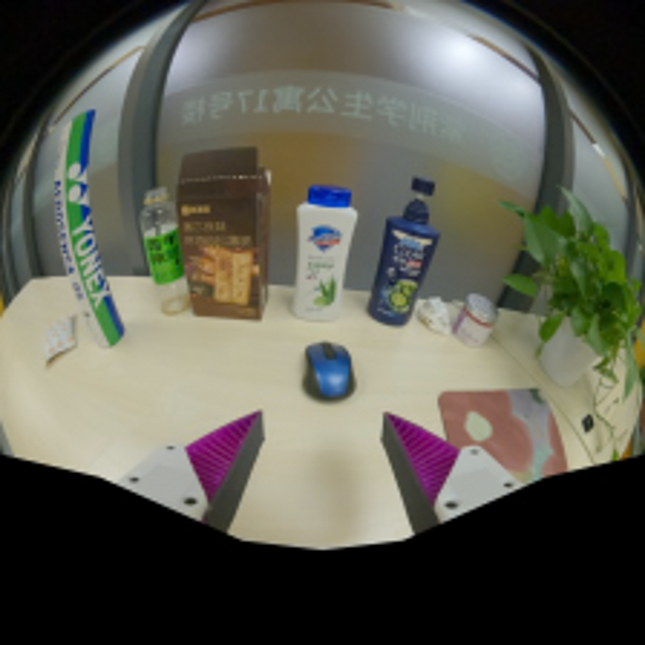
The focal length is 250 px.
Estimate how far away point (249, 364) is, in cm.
32.1
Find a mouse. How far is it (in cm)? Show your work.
Pixel: (329, 372)
Edge pixels: (306, 371), (352, 371)
Span in the image = 352 - 306 = 46 px
Physical span ≈ 5.3 cm
Depth = focal length × physical span / span in the image = 250 × 5.3 / 46 = 28.8 cm
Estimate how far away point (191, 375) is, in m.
0.29
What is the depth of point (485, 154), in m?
0.36
